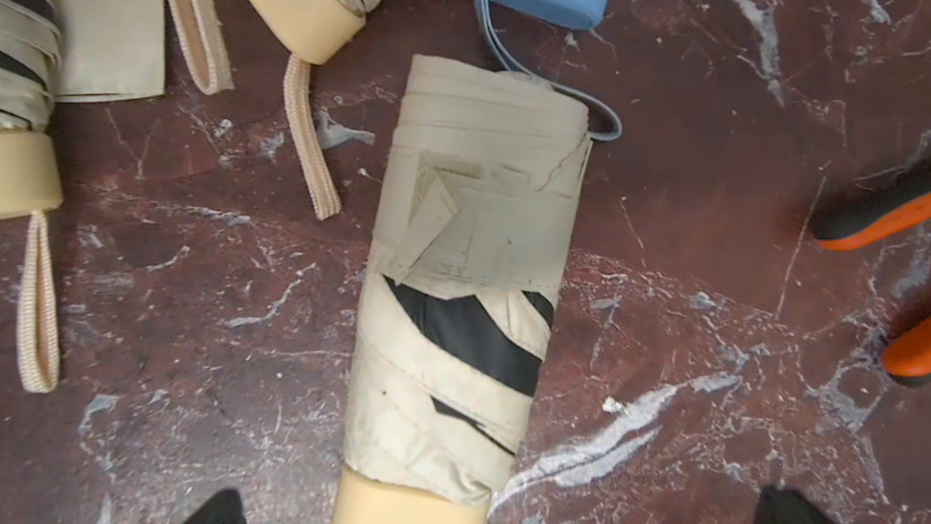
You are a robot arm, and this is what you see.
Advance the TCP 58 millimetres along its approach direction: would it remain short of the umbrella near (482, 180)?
yes
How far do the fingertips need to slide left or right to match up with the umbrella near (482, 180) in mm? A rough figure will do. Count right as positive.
-9
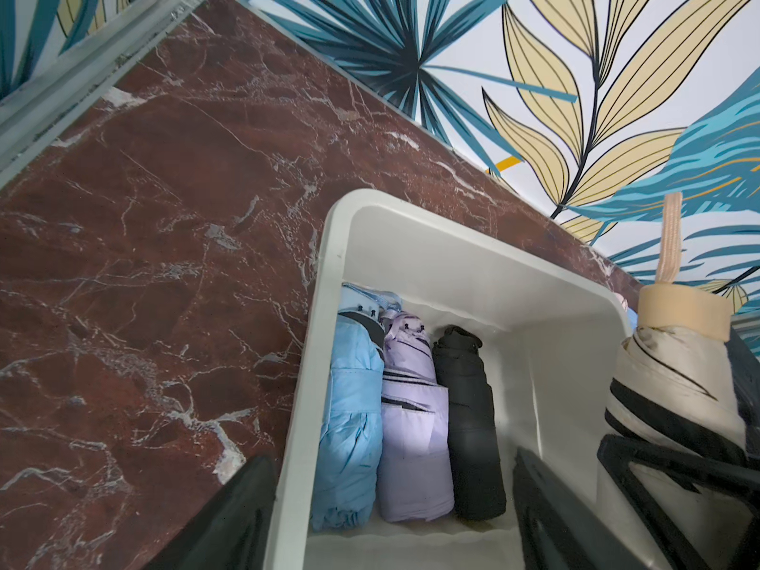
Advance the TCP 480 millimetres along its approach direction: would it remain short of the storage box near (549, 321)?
no
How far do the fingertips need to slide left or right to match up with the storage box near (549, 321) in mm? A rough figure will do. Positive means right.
170
